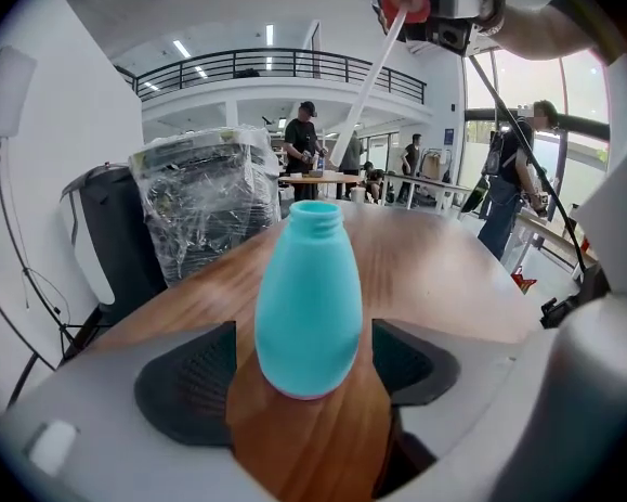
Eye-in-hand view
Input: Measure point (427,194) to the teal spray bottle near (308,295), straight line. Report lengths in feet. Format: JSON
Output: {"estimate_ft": 16}
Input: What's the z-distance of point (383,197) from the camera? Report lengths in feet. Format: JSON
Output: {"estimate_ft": 9}
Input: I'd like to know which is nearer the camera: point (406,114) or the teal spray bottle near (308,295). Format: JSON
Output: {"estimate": "teal spray bottle near (308,295)"}
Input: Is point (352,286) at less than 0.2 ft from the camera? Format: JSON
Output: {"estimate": false}
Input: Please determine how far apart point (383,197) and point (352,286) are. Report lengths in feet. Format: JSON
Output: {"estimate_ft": 10}
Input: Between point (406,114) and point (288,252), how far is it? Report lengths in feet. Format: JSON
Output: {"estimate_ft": 18}
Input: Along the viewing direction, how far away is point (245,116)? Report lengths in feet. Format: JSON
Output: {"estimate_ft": 10}
